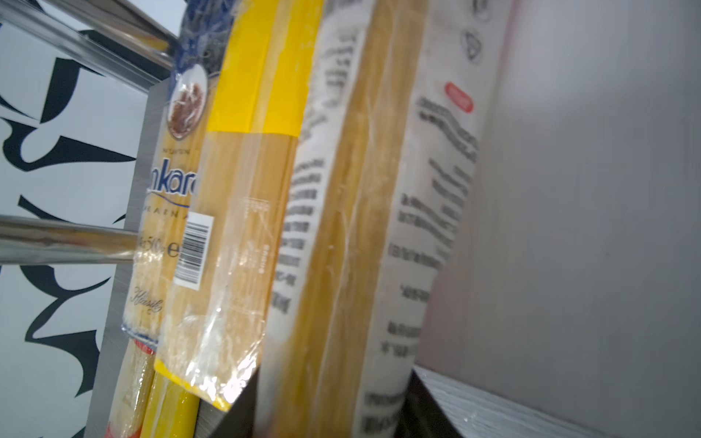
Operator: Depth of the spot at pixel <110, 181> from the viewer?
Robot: Somewhere near 44.9 centimeters.
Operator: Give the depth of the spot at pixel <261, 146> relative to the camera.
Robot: I'd estimate 12.2 centimeters.
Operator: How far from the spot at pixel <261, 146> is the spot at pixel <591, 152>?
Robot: Just about 16.4 centimeters.
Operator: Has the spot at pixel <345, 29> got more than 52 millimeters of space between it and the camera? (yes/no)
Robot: yes
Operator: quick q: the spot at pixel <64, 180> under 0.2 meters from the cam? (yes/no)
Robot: no
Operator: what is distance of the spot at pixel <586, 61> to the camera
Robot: 13.4 centimeters or so.
